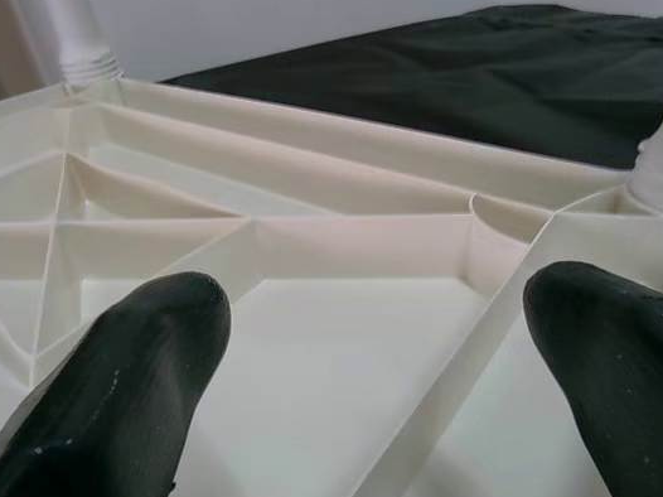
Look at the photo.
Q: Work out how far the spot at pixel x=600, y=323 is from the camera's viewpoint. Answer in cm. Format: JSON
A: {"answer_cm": 7.9}
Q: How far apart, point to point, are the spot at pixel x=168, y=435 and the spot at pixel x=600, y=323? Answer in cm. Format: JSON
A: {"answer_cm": 6.8}
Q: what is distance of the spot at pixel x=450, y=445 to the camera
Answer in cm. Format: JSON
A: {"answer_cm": 14.0}
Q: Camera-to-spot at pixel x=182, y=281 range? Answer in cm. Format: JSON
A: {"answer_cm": 9.1}
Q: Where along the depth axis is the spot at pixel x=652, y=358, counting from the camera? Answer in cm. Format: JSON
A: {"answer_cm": 6.9}
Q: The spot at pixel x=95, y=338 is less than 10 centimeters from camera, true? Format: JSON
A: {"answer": true}
